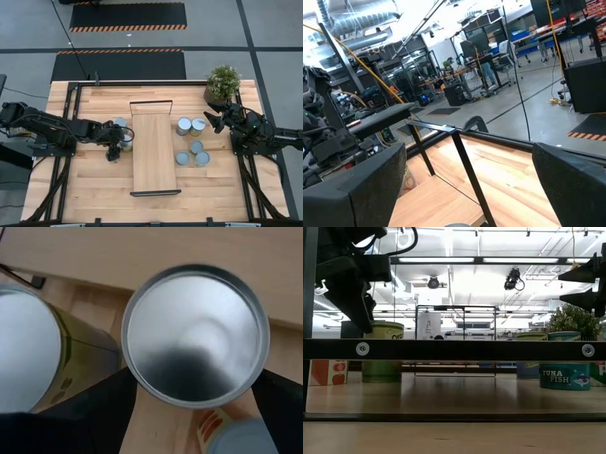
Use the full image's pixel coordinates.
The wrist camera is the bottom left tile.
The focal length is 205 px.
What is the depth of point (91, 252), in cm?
15.9
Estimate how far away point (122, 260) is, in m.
0.159
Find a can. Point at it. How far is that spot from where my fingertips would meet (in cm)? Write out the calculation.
Where the fingertips would meet: pixel (199, 378), depth ≈ 11.0 cm
Can: pixel (195, 343), depth ≈ 8.8 cm
Forward = object depth − fingertip depth = 8.8 − 11.0 = -2.2 cm
Right of the fingertips ≈ -0.3 cm
Down from the fingertips ≈ -1.8 cm
Straight-line distance = √(forward² + right² + down²) = √((-2.2)² + (-0.3)² + (-1.8)²) = 2.9 cm
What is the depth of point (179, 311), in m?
0.090
